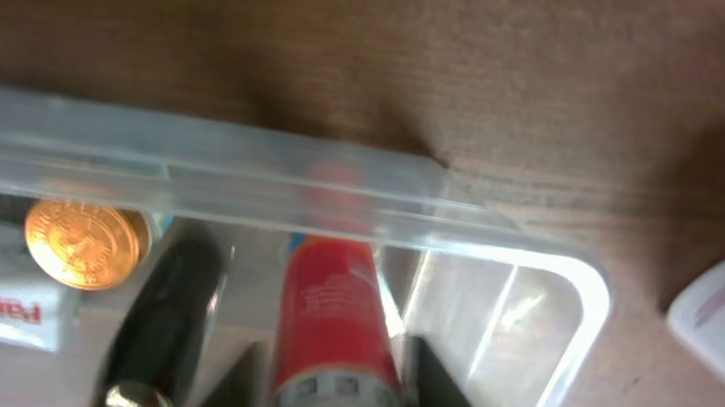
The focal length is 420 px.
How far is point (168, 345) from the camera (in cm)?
15.0
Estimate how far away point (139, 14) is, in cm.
16.7
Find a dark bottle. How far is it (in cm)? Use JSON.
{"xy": [145, 381], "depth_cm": 13.8}
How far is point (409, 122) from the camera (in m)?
0.187
